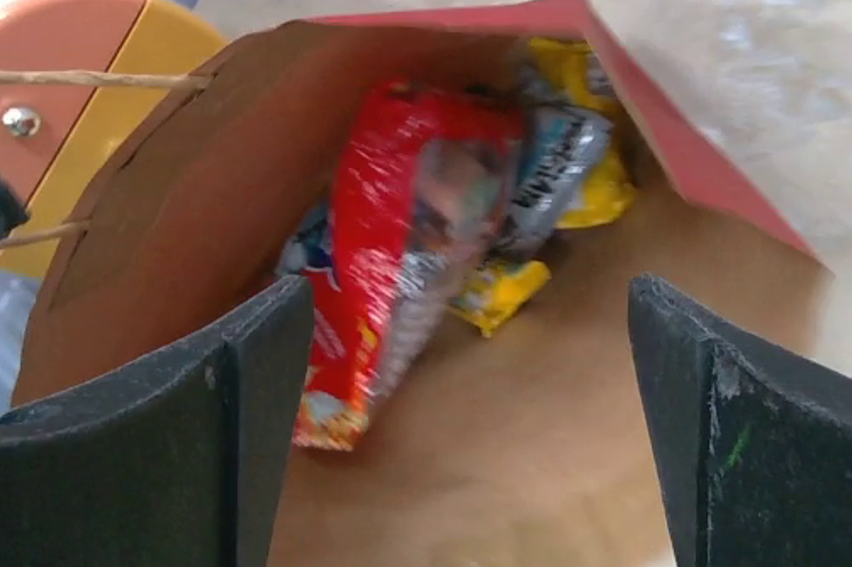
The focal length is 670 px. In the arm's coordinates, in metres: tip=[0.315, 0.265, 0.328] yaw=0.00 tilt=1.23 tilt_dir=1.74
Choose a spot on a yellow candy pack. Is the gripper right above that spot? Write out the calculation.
Yellow candy pack: at (499, 286)
Spot straight below the gripper: (683, 374)
Error right in the image ≈ -0.093 m
Error up in the image ≈ 0.051 m
Image right, in the arm's axes = (cos(yaw), sin(yaw)) = (cos(0.00), sin(0.00)) = (1.000, 0.000)
Image up, in the arm's axes = (-sin(yaw), cos(yaw)) = (0.000, 1.000)
Move = error right · image right + error up · image up = -0.093 · (1.000, 0.000) + 0.051 · (0.000, 1.000) = (-0.093, 0.051) m
Goal = tip + move = (0.315, 0.265) + (-0.093, 0.051) = (0.222, 0.316) m
Distance to move = √((-0.093)² + 0.051²) = 0.106 m
Lined up (within 0.02 m)? 0.106 ≥ 0.02, so no
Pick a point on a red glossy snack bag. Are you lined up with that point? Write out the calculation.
Red glossy snack bag: at (392, 170)
Spot straight below the gripper: (683, 374)
Error right in the image ≈ -0.092 m
Error up in the image ≈ 0.082 m
Image right, in the arm's axes = (cos(yaw), sin(yaw)) = (cos(0.00), sin(0.00)) = (1.000, 0.000)
Image up, in the arm's axes = (-sin(yaw), cos(yaw)) = (0.000, 1.000)
Move = error right · image right + error up · image up = -0.092 · (1.000, 0.000) + 0.082 · (0.000, 1.000) = (-0.092, 0.082) m
Goal = tip + move = (0.315, 0.265) + (-0.092, 0.082) = (0.223, 0.347) m
Distance to move = √((-0.092)² + 0.082²) = 0.123 m
Lined up (within 0.02 m)? 0.123 ≥ 0.02, so no
